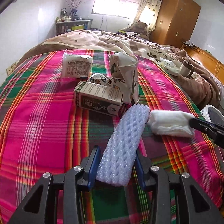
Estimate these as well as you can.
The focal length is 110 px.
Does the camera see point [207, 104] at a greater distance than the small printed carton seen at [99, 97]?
Yes
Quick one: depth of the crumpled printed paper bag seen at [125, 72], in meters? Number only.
0.141
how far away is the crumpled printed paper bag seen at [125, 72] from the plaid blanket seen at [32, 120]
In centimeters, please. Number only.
15.7
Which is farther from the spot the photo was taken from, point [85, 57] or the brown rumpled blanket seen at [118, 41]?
brown rumpled blanket seen at [118, 41]
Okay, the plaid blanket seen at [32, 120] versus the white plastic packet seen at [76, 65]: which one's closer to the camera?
plaid blanket
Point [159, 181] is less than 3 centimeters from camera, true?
No
